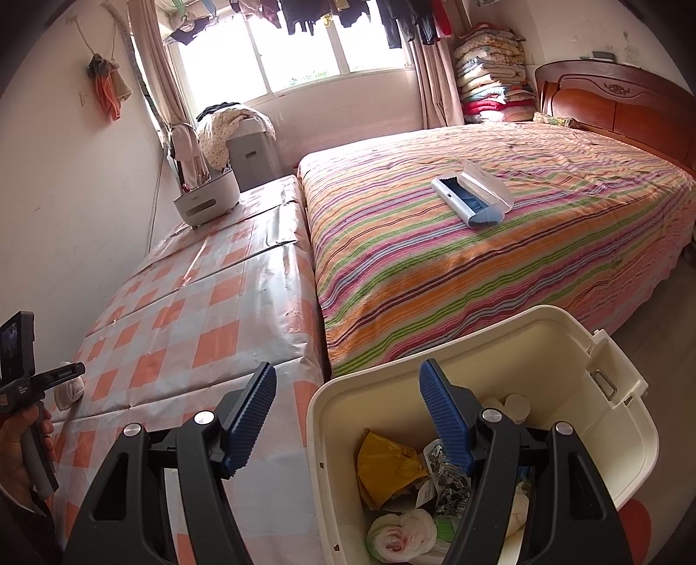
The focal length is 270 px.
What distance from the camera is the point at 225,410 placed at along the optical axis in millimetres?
81

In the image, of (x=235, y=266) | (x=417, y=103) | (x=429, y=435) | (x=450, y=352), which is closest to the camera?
(x=450, y=352)

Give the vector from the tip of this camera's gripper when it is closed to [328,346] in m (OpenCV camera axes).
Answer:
(-0.021, 0.015, 0.138)

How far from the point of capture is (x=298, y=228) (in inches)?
18.45

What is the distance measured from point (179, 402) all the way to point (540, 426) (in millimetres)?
362

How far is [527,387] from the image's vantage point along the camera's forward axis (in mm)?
210

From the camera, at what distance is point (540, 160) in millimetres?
494

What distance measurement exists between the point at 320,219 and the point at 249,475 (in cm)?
44.7

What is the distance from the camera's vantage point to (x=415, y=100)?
2186 mm

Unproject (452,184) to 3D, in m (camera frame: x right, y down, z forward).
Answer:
(0.172, -0.183, 0.389)

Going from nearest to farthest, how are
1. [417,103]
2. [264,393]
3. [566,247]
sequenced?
[264,393], [566,247], [417,103]

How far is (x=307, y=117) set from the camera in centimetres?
216.7

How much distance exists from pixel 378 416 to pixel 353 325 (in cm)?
9.8

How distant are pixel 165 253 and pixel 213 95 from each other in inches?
90.90

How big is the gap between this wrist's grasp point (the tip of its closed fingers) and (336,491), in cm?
8.4

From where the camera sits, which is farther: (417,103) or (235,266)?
(417,103)

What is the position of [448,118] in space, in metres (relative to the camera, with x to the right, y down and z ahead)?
(1.000, -1.764, 2.091)

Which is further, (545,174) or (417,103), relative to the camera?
(417,103)

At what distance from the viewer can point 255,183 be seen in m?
1.916

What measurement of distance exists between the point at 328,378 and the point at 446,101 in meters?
2.832

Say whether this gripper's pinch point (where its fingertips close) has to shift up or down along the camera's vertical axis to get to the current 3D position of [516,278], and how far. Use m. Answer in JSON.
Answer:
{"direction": "up", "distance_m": 0.057}

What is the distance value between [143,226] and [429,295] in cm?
129.5

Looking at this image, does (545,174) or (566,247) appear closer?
(566,247)

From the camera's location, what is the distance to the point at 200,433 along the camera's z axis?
0.065m

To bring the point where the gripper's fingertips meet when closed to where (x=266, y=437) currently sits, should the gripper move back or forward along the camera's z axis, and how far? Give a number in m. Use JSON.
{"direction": "forward", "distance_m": 0.033}

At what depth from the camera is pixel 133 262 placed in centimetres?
85.7

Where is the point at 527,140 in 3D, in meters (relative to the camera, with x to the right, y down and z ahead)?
(0.702, -0.610, 0.740)
